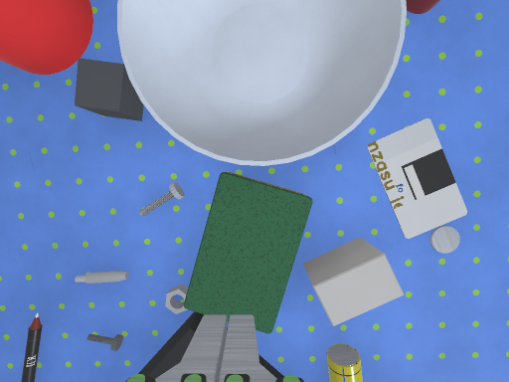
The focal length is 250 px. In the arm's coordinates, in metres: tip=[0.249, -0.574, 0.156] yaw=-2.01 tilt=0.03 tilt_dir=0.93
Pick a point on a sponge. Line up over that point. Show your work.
Sponge: pixel (248, 250)
Spot straight below the gripper: (243, 261)
Error right in the picture ≈ 0.003 m
Error up in the picture ≈ 0.009 m
Picture right, in the arm's axes = (cos(yaw), sin(yaw)) = (cos(-2.01), sin(-2.01)) = (-0.425, -0.905)
Picture up, in the arm's axes = (-sin(yaw), cos(yaw)) = (0.905, -0.425)
Move = error right × picture right + error up × picture up = 0.003 × (-0.425, -0.905) + 0.009 × (0.905, -0.425) = (0.007, -0.007) m
Goal = tip + move = (0.249, -0.574) + (0.007, -0.007) = (0.256, -0.581) m
Distance to move = √(0.007² + (-0.007)²) = 0.010 m
Lined up before moving (within 0.02 m)? 0.010 < 0.02, so yes
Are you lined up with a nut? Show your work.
Nut: pixel (173, 301)
Spot straight below the gripper: (243, 261)
Error right in the picture ≈ -0.063 m
Error up in the picture ≈ -0.046 m
Picture right, in the arm's axes = (cos(yaw), sin(yaw)) = (cos(-2.01), sin(-2.01)) = (-0.425, -0.905)
Picture up, in the arm's axes = (-sin(yaw), cos(yaw)) = (0.905, -0.425)
Move = error right × picture right + error up × picture up = -0.063 × (-0.425, -0.905) + (-0.046) × (0.905, -0.425) = (-0.015, 0.077) m
Goal = tip + move = (0.249, -0.574) + (-0.015, 0.077) = (0.234, -0.497) m
Distance to move = √((-0.015)² + 0.077²) = 0.078 m
Lined up (within 0.02 m)? 0.078 ≥ 0.02, so no
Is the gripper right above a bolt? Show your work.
Bolt: pixel (174, 192)
Spot straight below the gripper: (243, 261)
Error right in the picture ≈ -0.056 m
Error up in the picture ≈ 0.050 m
Picture right, in the arm's axes = (cos(yaw), sin(yaw)) = (cos(-2.01), sin(-2.01)) = (-0.425, -0.905)
Picture up, in the arm's axes = (-sin(yaw), cos(yaw)) = (0.905, -0.425)
Move = error right × picture right + error up × picture up = -0.056 × (-0.425, -0.905) + 0.050 × (0.905, -0.425) = (0.069, 0.029) m
Goal = tip + move = (0.249, -0.574) + (0.069, 0.029) = (0.318, -0.545) m
Distance to move = √(0.069² + 0.029²) = 0.075 m
Lined up (within 0.02 m)? 0.075 ≥ 0.02, so no
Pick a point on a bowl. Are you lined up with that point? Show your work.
Bowl: pixel (260, 71)
Spot straight below the gripper: (243, 261)
Error right in the picture ≈ 0.012 m
Error up in the picture ≈ 0.146 m
Picture right, in the arm's axes = (cos(yaw), sin(yaw)) = (cos(-2.01), sin(-2.01)) = (-0.425, -0.905)
Picture up, in the arm's axes = (-sin(yaw), cos(yaw)) = (0.905, -0.425)
Move = error right × picture right + error up × picture up = 0.012 × (-0.425, -0.905) + 0.146 × (0.905, -0.425) = (0.127, -0.073) m
Goal = tip + move = (0.249, -0.574) + (0.127, -0.073) = (0.376, -0.647) m
Distance to move = √(0.127² + (-0.073)²) = 0.146 m
Lined up (within 0.02 m)? 0.146 ≥ 0.02, so no
